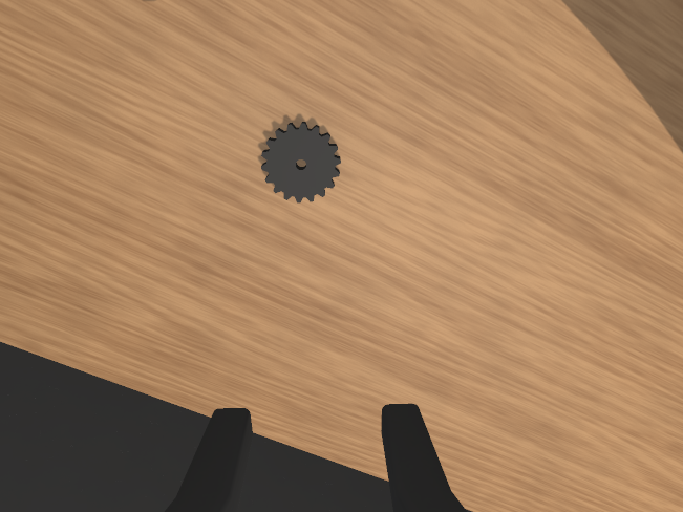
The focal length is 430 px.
**I'd like to know the distance between the gear located at (305,150) and the spot at pixel (118,153).
(A) 130 mm (B) 283 mm**
(A)

**Tell me the distance from the viewpoint to the gear located at (305,150).
(A) 286 mm (B) 189 mm (C) 125 mm (D) 83 mm**
(A)

**Find the distance between the spot at pixel (154,40) and the camera.
(A) 265 mm (B) 475 mm**
(A)

**the spot at pixel (611,478) vs the spot at pixel (305,246), which is further away
(A) the spot at pixel (611,478) (B) the spot at pixel (305,246)**
(A)

**Please compute the straight-line distance between the spot at pixel (611,478) and the spot at pixel (23,332).
(A) 327 mm (B) 570 mm**
(B)

**Camera-wise, the spot at pixel (118,153) or the spot at pixel (23,332), which is closer?
(A) the spot at pixel (23,332) (B) the spot at pixel (118,153)**
(B)

**Compute the depth of the spot at pixel (662,274) in camera coordinates.
(A) 347 mm (B) 708 mm**
(A)

**Estimate the distance that separates the spot at pixel (154,40) and the spot at pixel (305,246).
(A) 287 mm (B) 495 mm (C) 853 mm (D) 166 mm**
(D)

